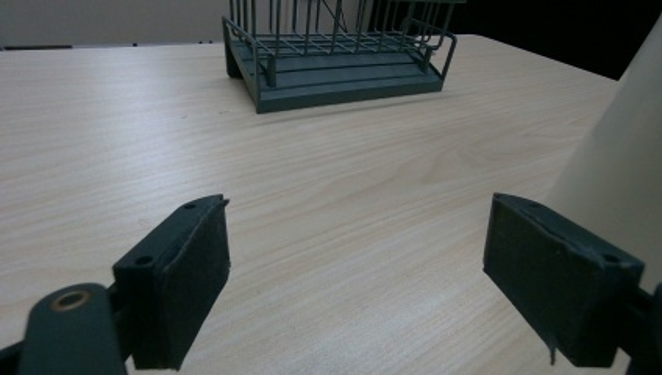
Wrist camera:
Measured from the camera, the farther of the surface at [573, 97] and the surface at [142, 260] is the surface at [573, 97].
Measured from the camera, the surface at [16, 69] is 32 cm away.
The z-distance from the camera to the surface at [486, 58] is 58 cm.
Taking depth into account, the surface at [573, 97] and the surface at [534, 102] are 9 cm apart.
